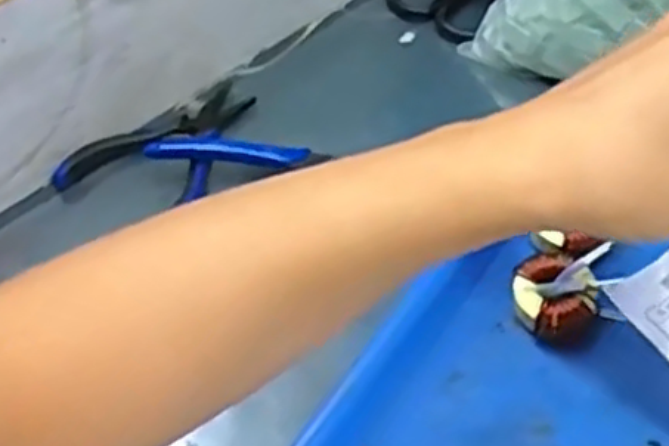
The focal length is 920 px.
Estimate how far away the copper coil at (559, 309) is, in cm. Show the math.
Edges: (554, 253), (554, 347)
True size: about 4.5 cm
Size in the image = 347 - 253 = 94 px
Distance = focal length * true size / size in the image = 920 * 4.5 / 94 = 44.0 cm
